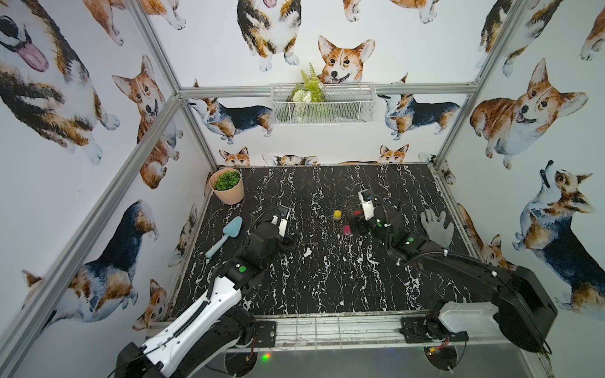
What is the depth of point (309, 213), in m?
1.055
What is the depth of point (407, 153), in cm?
124.1
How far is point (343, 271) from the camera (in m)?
0.884
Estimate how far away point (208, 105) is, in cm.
100.5
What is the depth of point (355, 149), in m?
1.232
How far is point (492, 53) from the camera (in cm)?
85.1
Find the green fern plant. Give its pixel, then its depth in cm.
(312, 90), 84.1 cm
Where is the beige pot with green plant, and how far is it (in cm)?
(227, 184), 101.5 cm
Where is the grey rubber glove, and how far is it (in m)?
(440, 234), 0.966 m
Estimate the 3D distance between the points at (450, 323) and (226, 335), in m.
0.580
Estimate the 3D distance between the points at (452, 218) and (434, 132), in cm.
41.6
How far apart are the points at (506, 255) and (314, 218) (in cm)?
74.2
